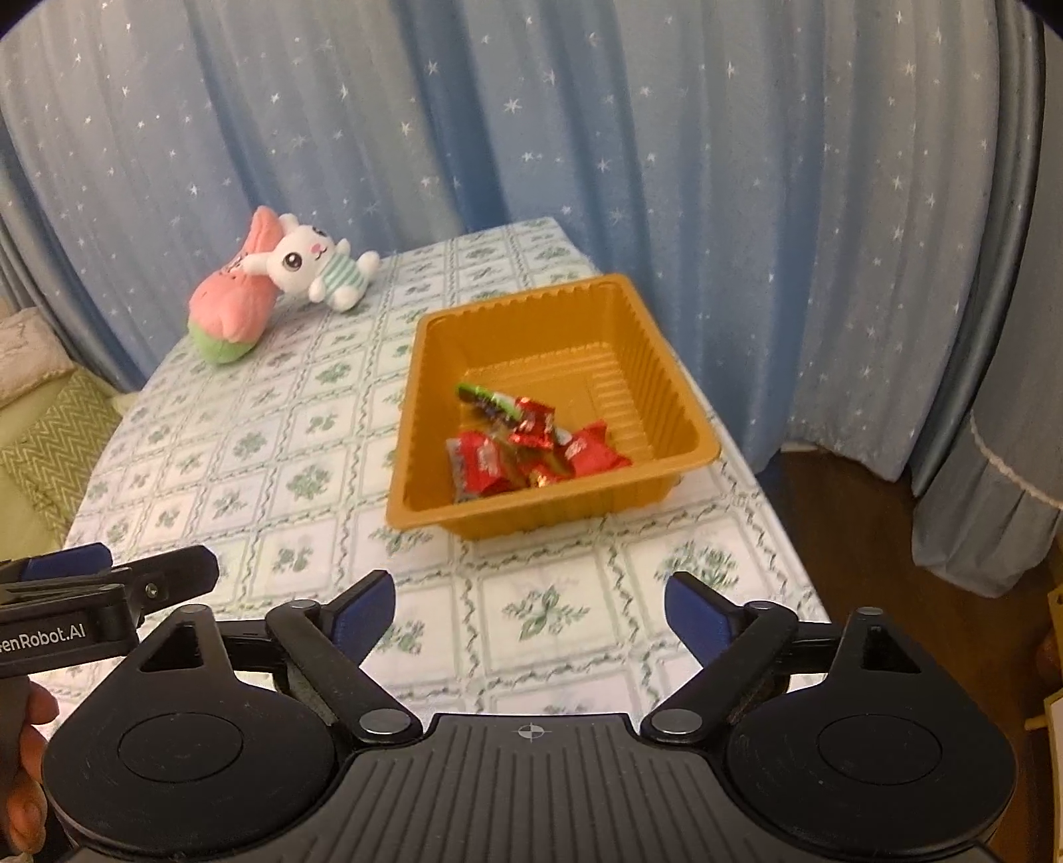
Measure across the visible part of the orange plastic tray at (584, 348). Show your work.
Real size: about 20.9 cm
Edge pixels: (398, 436), (685, 379)
Size in pixels = sqrt((685 - 398)^2 + (436 - 379)^2) = 293 px
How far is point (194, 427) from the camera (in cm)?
55.0
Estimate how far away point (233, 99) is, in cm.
67.7
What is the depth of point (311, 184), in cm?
79.2
